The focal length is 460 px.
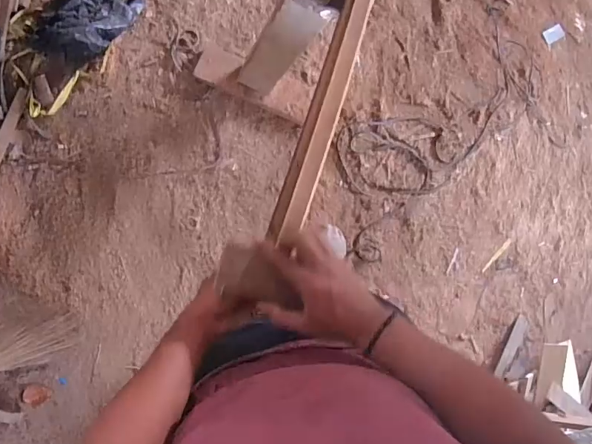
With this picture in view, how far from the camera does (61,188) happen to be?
4.212 feet

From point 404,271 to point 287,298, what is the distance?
1.057m

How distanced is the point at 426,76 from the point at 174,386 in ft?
4.682

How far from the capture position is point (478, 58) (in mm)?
1595

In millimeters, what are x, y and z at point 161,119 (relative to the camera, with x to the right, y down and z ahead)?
(-410, -327, 1361)

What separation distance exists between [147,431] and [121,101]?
3.766 ft

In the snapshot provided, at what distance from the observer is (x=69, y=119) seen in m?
1.297

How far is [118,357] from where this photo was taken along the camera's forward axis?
131.4 cm

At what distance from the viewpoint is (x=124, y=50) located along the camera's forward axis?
133.1 centimetres

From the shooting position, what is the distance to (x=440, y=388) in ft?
1.408

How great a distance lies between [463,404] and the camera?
0.410 meters

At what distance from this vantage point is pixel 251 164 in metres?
1.440

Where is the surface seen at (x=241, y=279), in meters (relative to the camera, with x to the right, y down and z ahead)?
(-0.064, 0.068, 0.534)

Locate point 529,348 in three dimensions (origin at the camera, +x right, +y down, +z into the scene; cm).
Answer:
(97.8, 47.9, 164.2)

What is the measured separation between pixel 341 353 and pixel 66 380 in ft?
3.757

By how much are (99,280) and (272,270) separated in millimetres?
975

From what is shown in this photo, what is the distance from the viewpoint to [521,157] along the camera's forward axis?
164.1 centimetres
